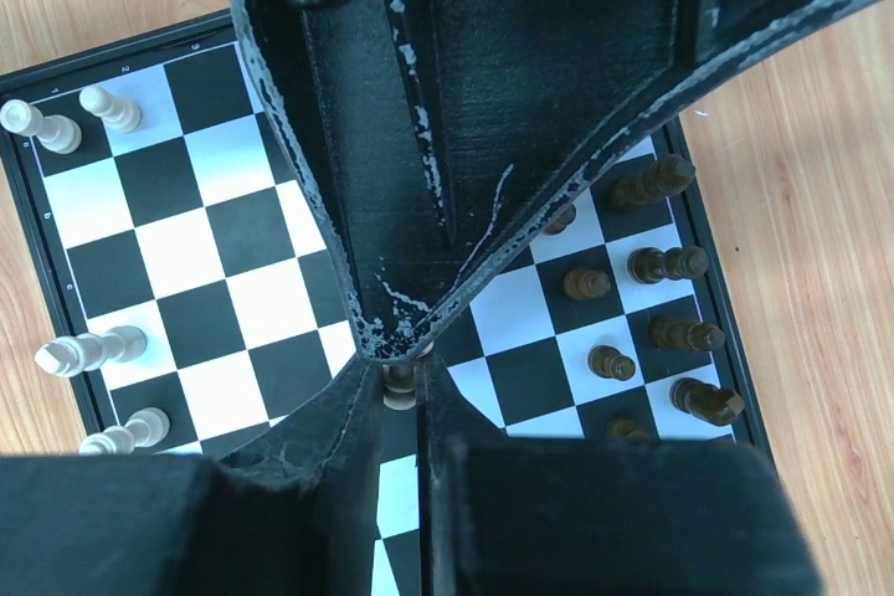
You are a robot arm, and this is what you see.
Measure the gap from the fingertips to the board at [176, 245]. Give it in cm. Answer in a sentence. -> The gap is 15.8 cm.
